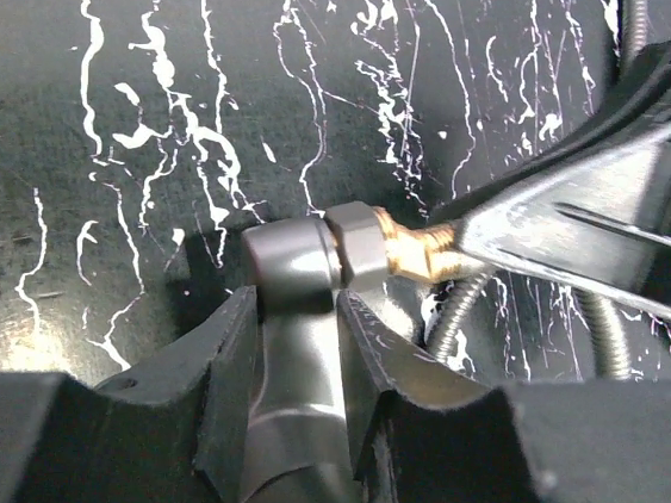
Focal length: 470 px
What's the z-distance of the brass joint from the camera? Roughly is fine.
about 0.17 m
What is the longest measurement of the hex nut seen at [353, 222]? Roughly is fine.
about 0.03 m
